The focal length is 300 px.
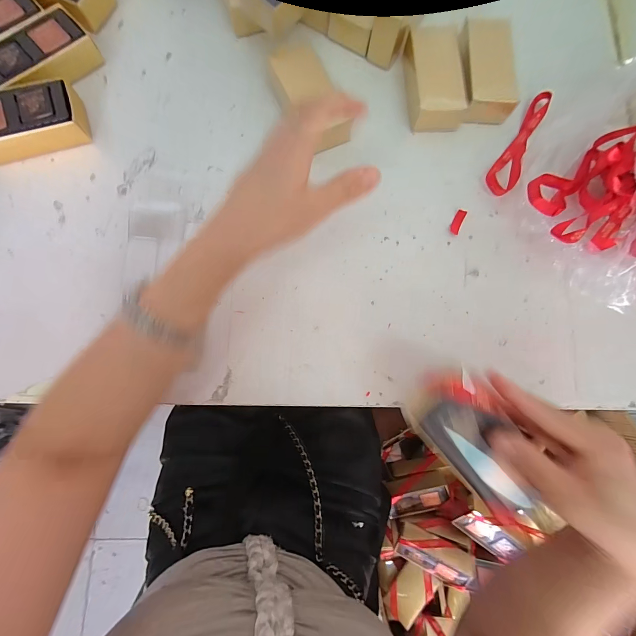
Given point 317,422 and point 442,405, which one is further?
point 317,422

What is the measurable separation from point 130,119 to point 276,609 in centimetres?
49.9

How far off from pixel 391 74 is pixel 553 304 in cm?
34.1

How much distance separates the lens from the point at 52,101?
31.1 centimetres

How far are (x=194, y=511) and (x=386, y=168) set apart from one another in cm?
48.8

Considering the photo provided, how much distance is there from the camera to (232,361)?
31.2 centimetres

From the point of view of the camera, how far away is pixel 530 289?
33.9 centimetres

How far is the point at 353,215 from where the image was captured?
1.127 ft

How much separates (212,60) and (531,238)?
440 mm

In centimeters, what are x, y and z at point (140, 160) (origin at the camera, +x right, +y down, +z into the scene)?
(-20.3, -18.0, 34.4)

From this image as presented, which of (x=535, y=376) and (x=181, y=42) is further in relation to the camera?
(x=181, y=42)

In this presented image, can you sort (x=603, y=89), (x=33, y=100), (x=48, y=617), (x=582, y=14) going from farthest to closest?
(x=582, y=14)
(x=603, y=89)
(x=33, y=100)
(x=48, y=617)

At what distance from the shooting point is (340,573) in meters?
0.37

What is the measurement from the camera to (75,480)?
0.671 feet

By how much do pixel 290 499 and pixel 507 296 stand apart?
0.36 metres

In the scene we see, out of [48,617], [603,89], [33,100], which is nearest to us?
[48,617]

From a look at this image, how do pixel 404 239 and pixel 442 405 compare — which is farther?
pixel 404 239

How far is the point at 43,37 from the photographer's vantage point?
0.33 m

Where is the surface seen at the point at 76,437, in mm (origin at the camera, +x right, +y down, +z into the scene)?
(-167, 83, 208)

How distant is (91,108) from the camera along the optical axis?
0.35 meters

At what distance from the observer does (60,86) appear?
315 millimetres

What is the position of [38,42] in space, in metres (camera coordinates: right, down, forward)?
(-0.302, -0.297, 0.325)

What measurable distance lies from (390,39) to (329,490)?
1.850ft
